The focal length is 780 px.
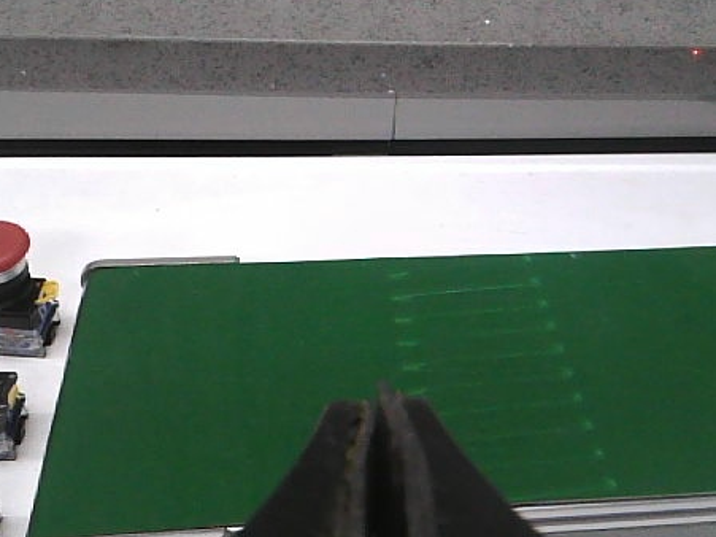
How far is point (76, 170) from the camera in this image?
57.3 centimetres

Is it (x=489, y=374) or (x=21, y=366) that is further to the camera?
(x=21, y=366)

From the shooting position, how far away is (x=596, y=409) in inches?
13.94

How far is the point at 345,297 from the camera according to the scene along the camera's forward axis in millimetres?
398

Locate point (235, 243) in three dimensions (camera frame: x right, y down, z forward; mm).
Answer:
(-82, -17, 525)

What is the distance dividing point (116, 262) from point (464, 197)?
26.3 centimetres

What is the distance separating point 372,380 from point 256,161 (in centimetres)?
27.9

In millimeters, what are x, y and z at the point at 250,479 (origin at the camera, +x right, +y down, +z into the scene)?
(-45, 87, 323)

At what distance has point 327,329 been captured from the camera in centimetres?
38.3

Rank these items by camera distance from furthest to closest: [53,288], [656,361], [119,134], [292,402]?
[119,134] → [53,288] → [656,361] → [292,402]

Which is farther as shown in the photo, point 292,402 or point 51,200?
point 51,200

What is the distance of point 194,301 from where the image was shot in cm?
39.3

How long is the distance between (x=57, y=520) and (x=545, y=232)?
0.36 m

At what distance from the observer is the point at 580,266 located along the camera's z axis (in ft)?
1.38

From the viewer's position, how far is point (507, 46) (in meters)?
0.54

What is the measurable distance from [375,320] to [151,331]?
4.28 inches

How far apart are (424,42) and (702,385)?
11.50 inches

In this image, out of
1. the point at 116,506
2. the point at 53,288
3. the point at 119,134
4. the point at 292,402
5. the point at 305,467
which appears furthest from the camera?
the point at 119,134

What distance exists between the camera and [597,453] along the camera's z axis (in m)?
0.34

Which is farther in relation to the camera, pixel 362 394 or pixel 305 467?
pixel 362 394

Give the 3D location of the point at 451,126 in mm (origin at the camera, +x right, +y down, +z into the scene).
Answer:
(72, -109, 596)

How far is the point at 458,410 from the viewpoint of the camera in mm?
351

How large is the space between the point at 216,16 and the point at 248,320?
25.9 cm
